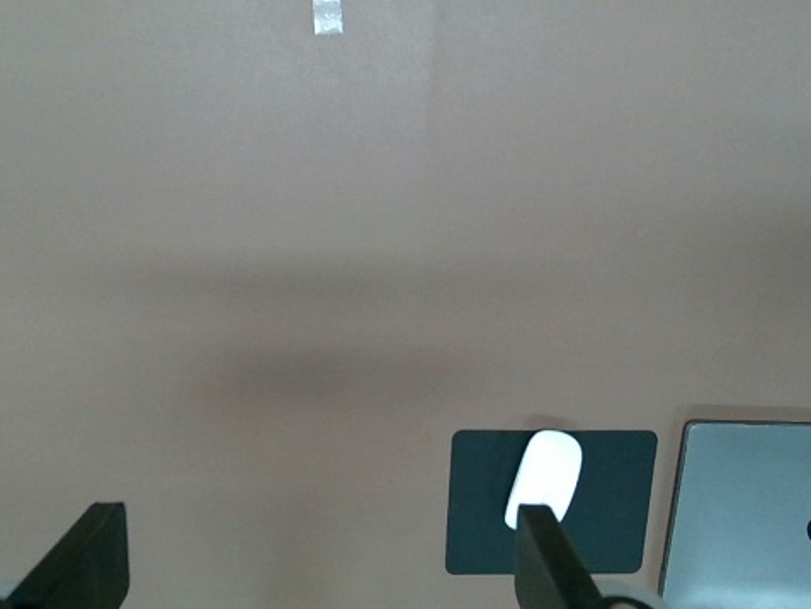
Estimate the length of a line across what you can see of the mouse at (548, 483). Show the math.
Actual size ≈ 6.1 cm
Edge pixels: (517, 473), (573, 492)
Size in the image = √((573 − 517)² + (492 − 473)²) = 59 px
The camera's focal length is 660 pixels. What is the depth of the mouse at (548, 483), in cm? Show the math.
Distance = focal length × actual size ÷ size in the image = 660 × 6.1 ÷ 59 = 68.2 cm
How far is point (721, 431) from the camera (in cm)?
64.9
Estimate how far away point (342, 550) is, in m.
0.68
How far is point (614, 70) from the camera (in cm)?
57.7
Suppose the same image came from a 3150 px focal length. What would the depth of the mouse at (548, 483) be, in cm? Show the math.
Distance = focal length × actual size ÷ size in the image = 3150 × 6.1 ÷ 59 = 325.7 cm
